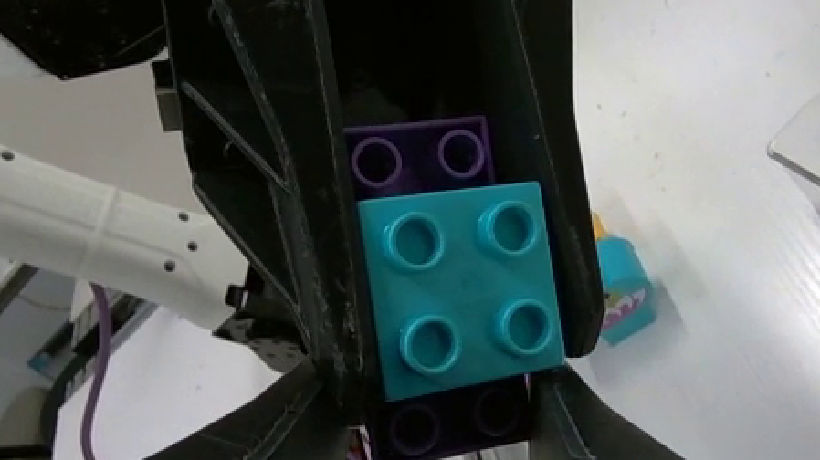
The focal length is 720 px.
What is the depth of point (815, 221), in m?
0.392
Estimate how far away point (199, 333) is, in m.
0.796
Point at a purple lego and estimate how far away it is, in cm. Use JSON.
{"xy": [424, 156], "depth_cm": 13.2}
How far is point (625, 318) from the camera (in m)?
0.422
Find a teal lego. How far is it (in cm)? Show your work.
Position in the image: (457, 260)
Edge pixels: (448, 192), (475, 382)
Size in the image = sqrt((475 - 448)**2 + (382 - 192)**2) = 192 px
Actual size ~ 3.1 cm
Distance from the camera = focal length * actual size / size in the image = 720 * 3.1 / 192 = 11.6 cm
